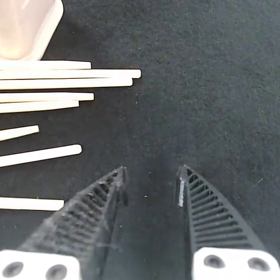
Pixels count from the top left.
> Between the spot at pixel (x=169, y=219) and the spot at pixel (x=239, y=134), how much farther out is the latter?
2.8 centimeters
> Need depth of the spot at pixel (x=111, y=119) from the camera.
17.7 centimeters
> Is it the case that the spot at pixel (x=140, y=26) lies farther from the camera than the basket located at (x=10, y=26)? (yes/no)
yes
